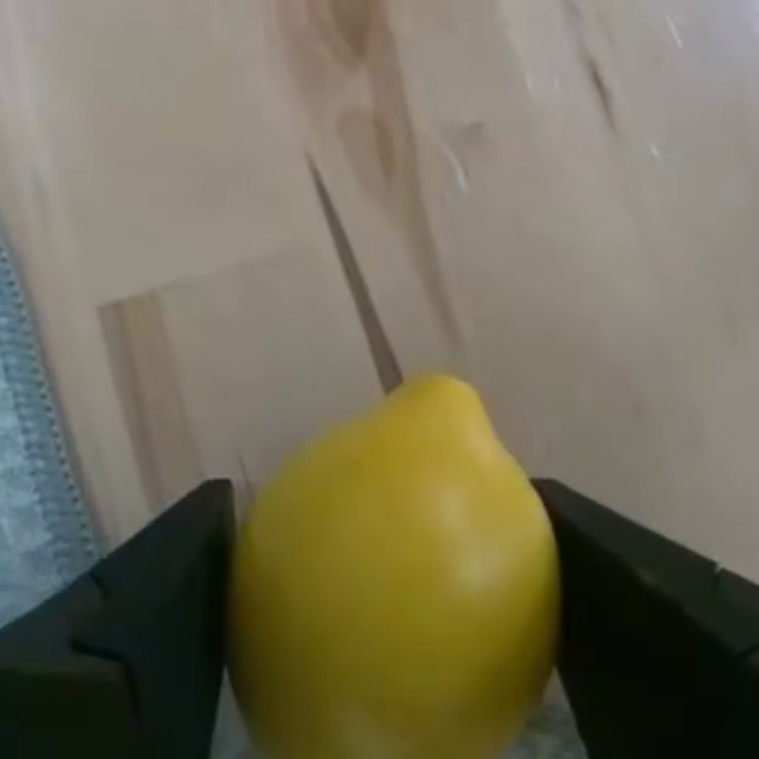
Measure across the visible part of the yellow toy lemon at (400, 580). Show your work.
Actual size ≈ 4.0 cm
Opposite edges: (232, 580), (559, 580)
Size in pixels = 559 - 232 = 327 px
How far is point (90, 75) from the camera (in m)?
0.133
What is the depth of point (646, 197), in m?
0.126
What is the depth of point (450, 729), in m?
0.080
